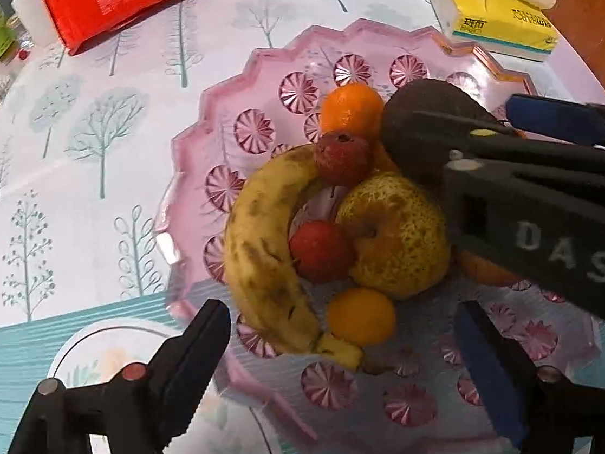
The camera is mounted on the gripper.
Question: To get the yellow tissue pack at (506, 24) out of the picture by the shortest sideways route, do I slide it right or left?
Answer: Right.

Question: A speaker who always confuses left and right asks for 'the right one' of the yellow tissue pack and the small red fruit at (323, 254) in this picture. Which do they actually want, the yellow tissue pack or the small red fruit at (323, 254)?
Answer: The small red fruit.

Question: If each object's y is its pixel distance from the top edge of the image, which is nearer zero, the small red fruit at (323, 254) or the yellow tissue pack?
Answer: The yellow tissue pack.

